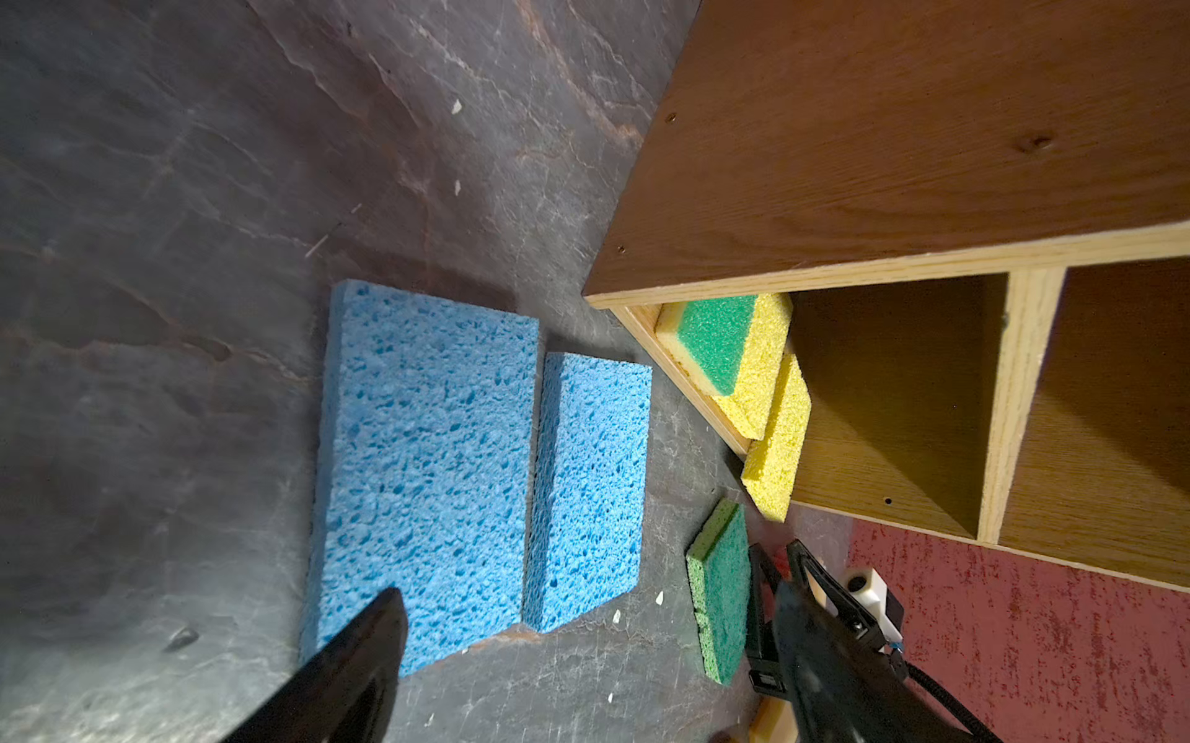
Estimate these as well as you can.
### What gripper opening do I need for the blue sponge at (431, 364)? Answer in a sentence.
I'd put it at 0.077 m.

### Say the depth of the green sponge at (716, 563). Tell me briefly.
Close to 0.315 m.

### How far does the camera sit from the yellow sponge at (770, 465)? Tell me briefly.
Close to 0.336 m.

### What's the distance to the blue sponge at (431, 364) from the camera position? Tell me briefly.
Approximately 0.144 m.

